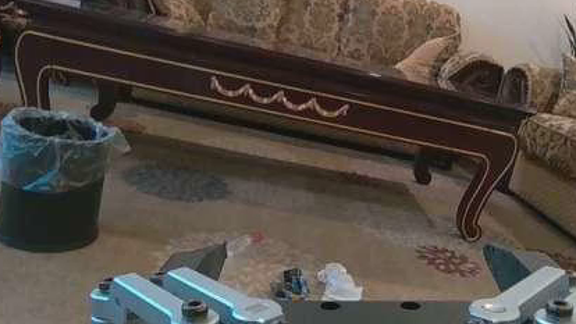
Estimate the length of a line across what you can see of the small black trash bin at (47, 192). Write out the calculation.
Real size ≈ 33.7 cm
Edges: (29, 249), (72, 115)
Size in the image = √((72 - 29)² + (249 - 115)²) = 141 px
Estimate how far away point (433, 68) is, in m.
3.161
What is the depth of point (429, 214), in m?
2.157
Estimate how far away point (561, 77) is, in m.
2.706
